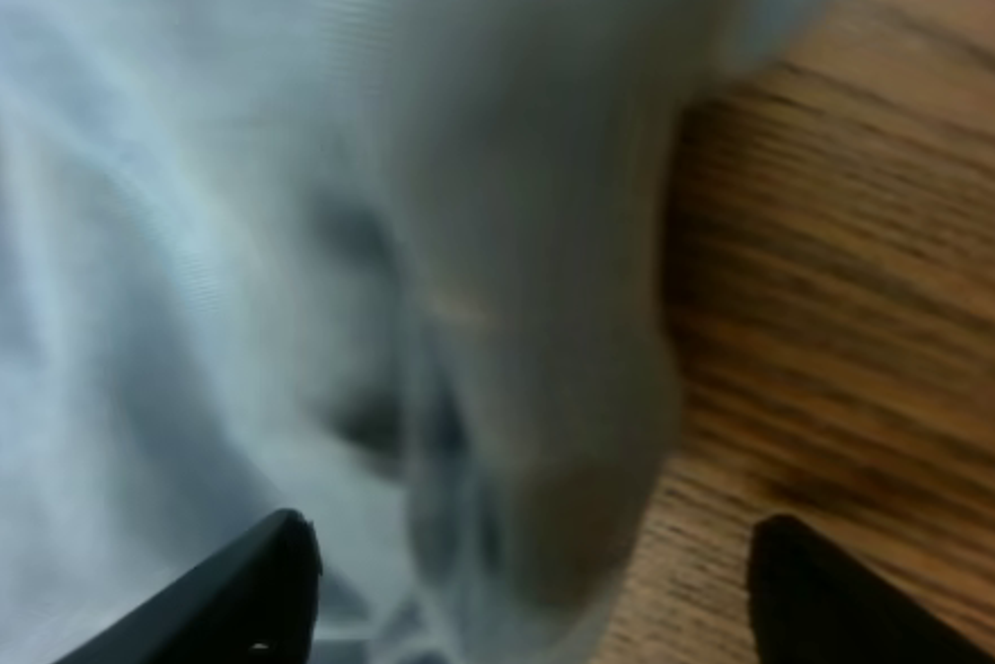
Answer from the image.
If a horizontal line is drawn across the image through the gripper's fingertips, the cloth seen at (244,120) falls above it.
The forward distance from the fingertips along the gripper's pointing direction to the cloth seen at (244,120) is 3.1 centimeters.
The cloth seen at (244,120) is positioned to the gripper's left.
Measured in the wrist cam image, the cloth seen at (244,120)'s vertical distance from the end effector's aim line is 4.9 centimeters up.
